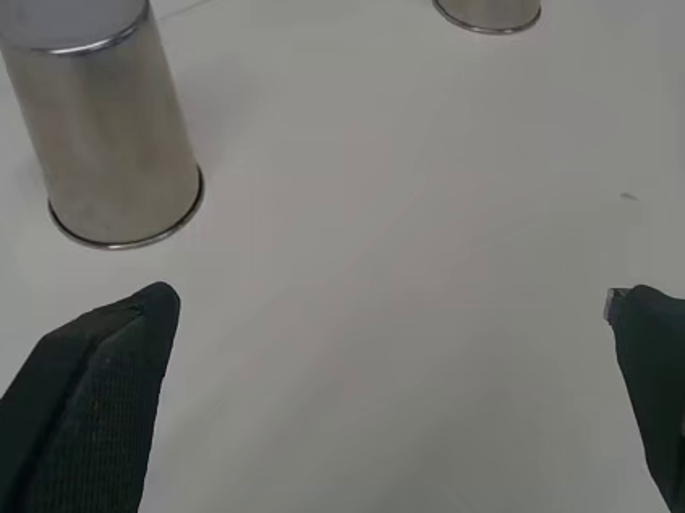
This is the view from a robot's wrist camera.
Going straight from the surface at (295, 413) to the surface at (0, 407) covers 12.6cm.
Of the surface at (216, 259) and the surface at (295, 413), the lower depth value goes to the surface at (295, 413).
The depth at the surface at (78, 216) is 22.3cm.
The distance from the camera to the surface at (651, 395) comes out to 8.7cm.
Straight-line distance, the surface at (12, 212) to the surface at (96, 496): 19.8cm.
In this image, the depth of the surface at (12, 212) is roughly 23.7cm.
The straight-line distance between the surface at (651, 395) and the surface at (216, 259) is 16.9cm.
